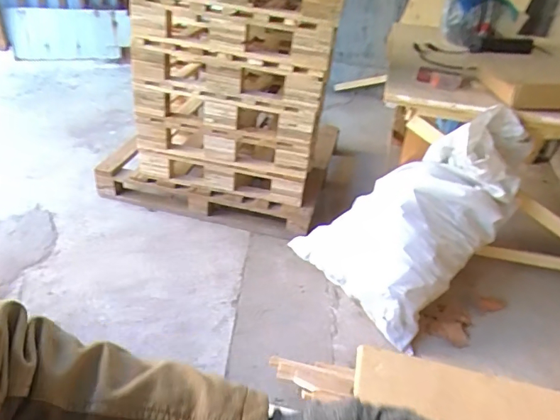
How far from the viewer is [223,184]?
1824 millimetres

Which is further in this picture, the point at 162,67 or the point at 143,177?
the point at 143,177

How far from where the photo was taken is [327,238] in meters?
1.523

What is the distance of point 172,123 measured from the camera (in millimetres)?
1756

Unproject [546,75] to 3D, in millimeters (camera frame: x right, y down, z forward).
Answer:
(871, -440, 1477)

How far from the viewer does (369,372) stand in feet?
1.822

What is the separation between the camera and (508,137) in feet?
4.503

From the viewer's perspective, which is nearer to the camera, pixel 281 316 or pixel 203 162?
pixel 281 316

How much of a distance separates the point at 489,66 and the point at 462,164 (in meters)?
0.363

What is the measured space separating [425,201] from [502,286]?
54.3 centimetres

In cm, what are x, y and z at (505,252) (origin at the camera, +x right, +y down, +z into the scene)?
(83.9, 16.0, 167.8)

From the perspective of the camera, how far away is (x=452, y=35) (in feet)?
6.831

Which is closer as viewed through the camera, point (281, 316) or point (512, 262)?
point (281, 316)

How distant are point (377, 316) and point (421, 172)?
1.630 feet

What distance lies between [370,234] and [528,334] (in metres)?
0.644

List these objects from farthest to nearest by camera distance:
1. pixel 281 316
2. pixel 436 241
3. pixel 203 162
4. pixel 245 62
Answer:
1. pixel 203 162
2. pixel 245 62
3. pixel 281 316
4. pixel 436 241

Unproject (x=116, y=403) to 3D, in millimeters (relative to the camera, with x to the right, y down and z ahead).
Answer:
(-117, 138, 323)

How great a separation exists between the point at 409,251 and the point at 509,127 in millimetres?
475

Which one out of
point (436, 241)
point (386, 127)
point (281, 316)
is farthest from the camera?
point (386, 127)

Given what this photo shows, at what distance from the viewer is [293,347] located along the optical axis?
4.533 ft

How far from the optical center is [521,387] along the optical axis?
0.566 meters

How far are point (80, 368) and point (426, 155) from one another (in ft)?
4.716
